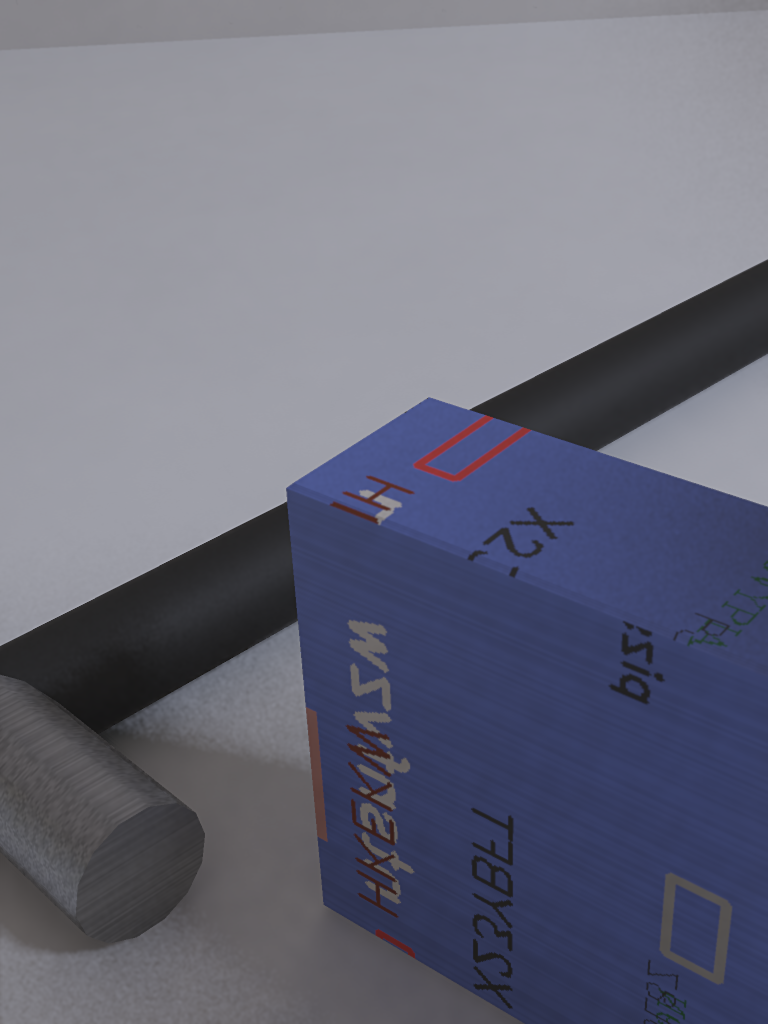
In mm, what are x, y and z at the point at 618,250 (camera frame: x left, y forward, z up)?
(-82, 515, 92)

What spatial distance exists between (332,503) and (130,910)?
89 millimetres

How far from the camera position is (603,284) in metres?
0.49

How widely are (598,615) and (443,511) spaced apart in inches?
1.20

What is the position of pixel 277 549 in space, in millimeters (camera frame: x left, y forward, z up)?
(23, 317, -8)

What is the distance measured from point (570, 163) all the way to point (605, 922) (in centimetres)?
43.6

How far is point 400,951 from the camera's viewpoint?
251 mm

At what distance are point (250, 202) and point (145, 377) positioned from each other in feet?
0.50

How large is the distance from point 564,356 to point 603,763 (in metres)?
0.26

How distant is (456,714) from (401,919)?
0.05m

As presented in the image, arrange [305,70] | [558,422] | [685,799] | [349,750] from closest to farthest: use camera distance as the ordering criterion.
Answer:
[685,799] < [349,750] < [558,422] < [305,70]

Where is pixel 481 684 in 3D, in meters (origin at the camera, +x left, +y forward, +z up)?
(-0.014, 0.206, -0.024)

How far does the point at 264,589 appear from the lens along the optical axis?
0.31 meters

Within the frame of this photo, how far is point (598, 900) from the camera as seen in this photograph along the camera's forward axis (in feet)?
0.69

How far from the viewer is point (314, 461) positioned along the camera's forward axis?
397 millimetres

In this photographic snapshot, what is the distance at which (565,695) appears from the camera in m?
0.20

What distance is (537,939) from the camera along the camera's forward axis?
22.4 centimetres

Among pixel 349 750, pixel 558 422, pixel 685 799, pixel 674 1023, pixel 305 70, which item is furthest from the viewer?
pixel 305 70

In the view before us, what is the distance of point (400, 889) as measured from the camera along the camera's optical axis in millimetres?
242

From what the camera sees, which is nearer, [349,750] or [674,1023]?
[674,1023]

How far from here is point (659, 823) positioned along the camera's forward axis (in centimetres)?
19.5

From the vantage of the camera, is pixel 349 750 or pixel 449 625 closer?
pixel 449 625
